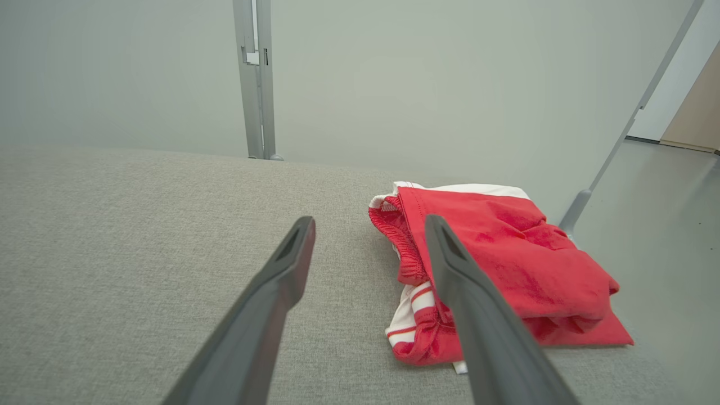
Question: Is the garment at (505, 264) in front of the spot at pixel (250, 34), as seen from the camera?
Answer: Yes

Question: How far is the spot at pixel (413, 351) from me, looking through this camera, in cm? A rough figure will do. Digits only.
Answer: 18

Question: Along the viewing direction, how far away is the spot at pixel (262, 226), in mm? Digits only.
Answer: 291

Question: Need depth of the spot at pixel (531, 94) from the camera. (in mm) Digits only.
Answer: 689

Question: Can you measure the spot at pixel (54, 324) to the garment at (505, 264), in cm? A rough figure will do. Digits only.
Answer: 32

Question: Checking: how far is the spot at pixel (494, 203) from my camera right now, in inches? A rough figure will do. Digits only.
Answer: 10

